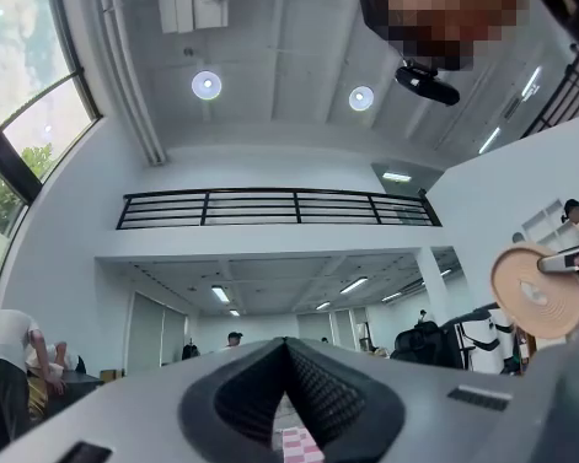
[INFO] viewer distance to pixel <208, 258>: 2.378 m
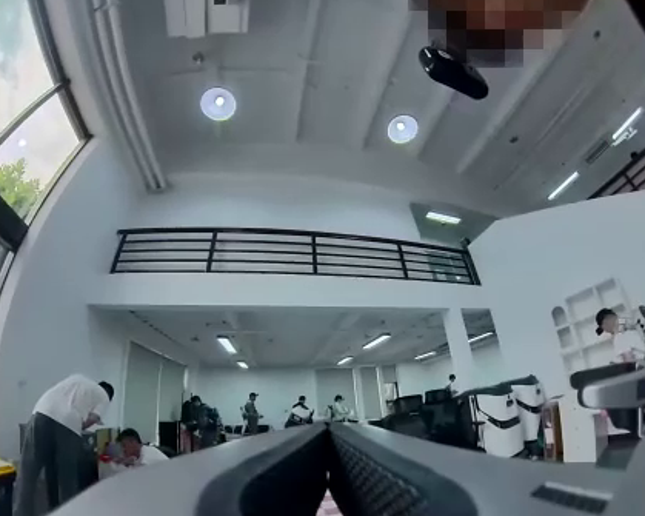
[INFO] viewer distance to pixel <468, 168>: 5.728 m
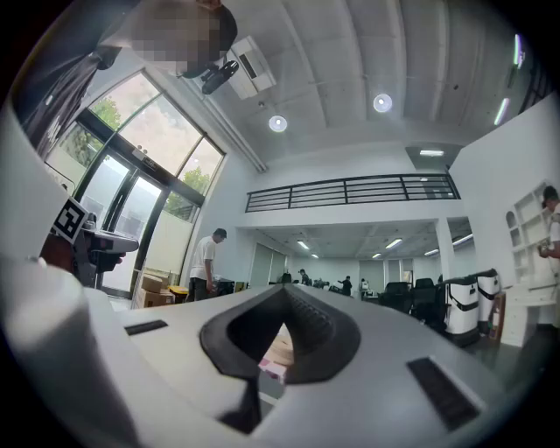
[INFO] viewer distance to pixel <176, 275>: 2.469 m
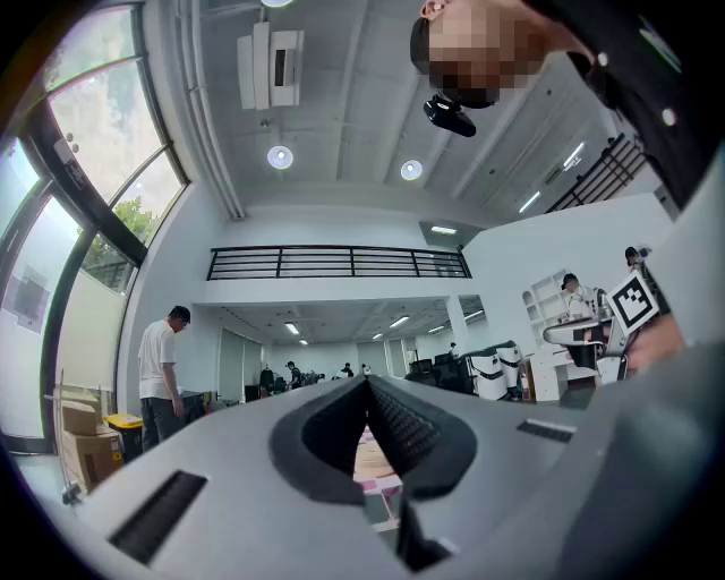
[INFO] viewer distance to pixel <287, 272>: 3.366 m
